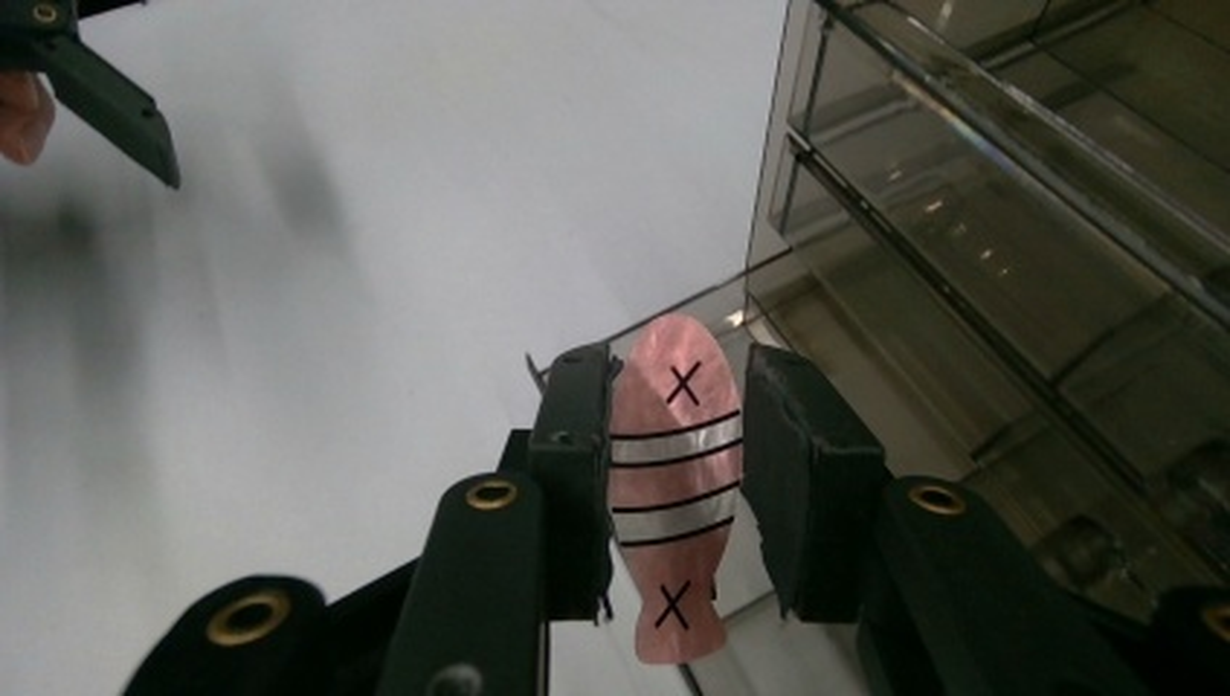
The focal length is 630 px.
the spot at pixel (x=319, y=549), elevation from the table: 0cm
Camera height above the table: 17cm
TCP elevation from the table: 7cm
